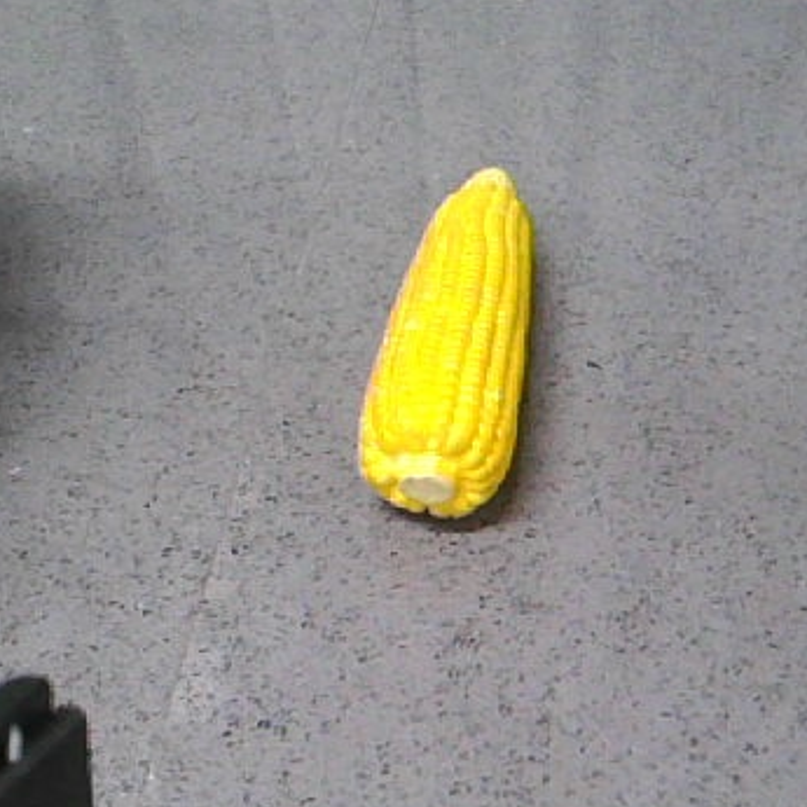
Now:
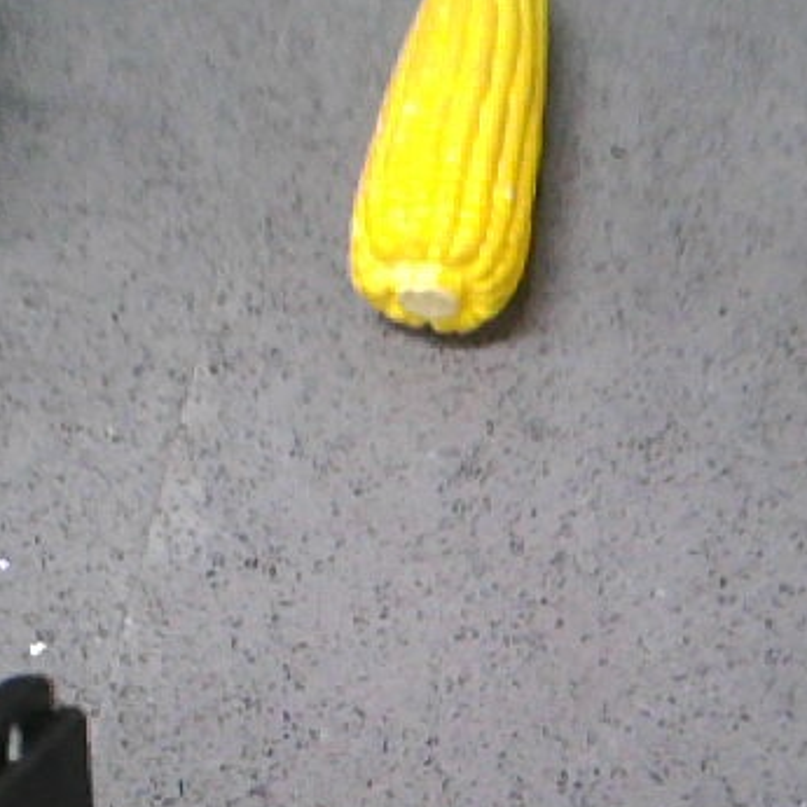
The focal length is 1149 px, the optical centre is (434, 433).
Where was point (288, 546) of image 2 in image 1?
[298, 708]
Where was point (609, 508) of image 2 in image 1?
[589, 674]
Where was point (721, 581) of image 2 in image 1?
[692, 740]
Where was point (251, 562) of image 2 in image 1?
[264, 723]
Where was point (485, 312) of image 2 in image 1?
[477, 497]
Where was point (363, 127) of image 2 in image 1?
[370, 342]
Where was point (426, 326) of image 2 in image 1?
[425, 511]
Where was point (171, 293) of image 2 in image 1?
[198, 484]
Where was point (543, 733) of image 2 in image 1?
out of view
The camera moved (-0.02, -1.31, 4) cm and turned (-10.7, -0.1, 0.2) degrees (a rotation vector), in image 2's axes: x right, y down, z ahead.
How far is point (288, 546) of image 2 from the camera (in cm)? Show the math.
In image 1: (298, 708)
Lens distortion: small
Corrected for the turn = (298, 708) rotated by (10.7, 0.1, -0.2) degrees = (304, 489)
Shift in y = 489 - 546 = -57 px
Pixels from centre = 489 - 433 = 56 px
Depth = (focal length * move down - pixels from centre * move ahead) / shift = (1149 * (-1.31) - 56 * 4) / (-57) = (-1505.19 - 224) / (-57) = -1729.19 / (-57) = 30.3 cm
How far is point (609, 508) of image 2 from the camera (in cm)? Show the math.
In image 1: (589, 674)
Lens distortion: small
Corrected for the turn = (589, 674) rotated by (10.7, 0.1, -0.2) degrees = (588, 455)
Shift in y = 455 - 508 = -53 px
Pixels from centre = 455 - 433 = 22 px
Depth = (focal length * move down - pixels from centre * move ahead) / shift = (1149 * (-1.31) - 22 * 4) / (-53) = (-1505.19 - 88) / (-53) = -1593.19 / (-53) = 30.1 cm
